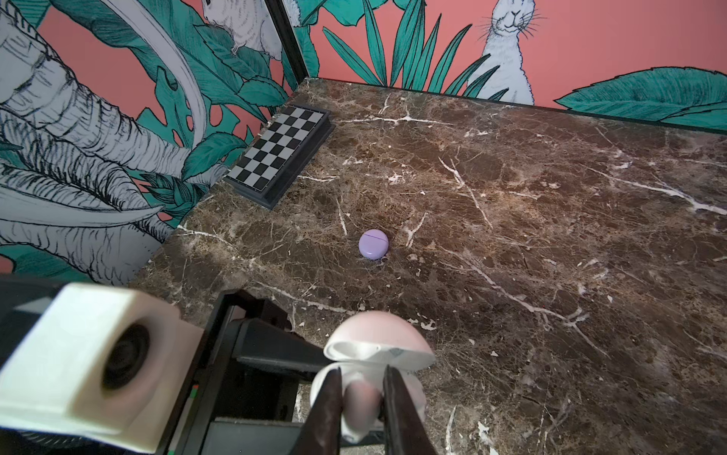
Relative to the lilac round case seen at column 375, row 240, the gripper is on the left.
the depth move for the lid to reach the lilac round case seen at column 375, row 240, relative to the camera, is farther
Considering only the image's vertical axis, the way the lilac round case seen at column 375, row 240 lies from the lid is up.
